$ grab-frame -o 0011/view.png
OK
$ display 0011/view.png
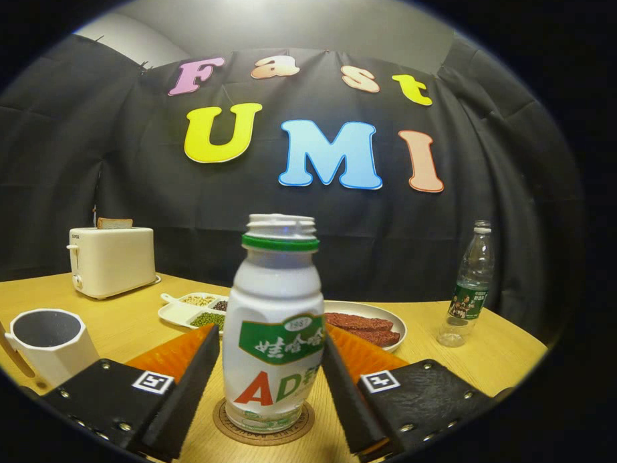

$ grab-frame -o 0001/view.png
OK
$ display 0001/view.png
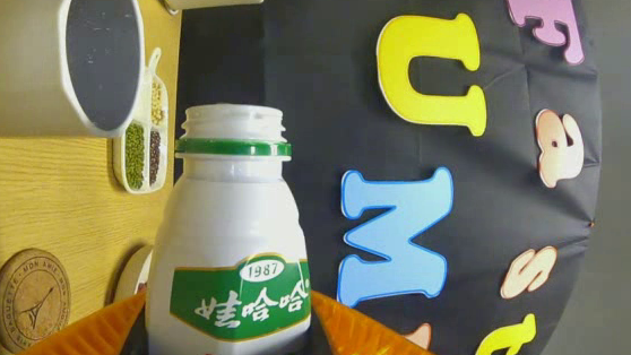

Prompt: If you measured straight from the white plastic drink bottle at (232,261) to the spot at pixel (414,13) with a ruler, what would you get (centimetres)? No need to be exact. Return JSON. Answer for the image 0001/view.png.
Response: {"result_cm": 85}

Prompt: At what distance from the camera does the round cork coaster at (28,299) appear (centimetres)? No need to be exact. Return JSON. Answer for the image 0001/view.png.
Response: {"result_cm": 15}

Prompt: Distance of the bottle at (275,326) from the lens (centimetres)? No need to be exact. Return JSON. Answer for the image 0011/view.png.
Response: {"result_cm": 9}

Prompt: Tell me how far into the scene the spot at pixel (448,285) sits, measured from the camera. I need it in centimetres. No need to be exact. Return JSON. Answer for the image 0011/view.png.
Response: {"result_cm": 64}

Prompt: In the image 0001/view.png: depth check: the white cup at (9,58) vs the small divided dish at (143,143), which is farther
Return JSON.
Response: {"result": "small divided dish"}

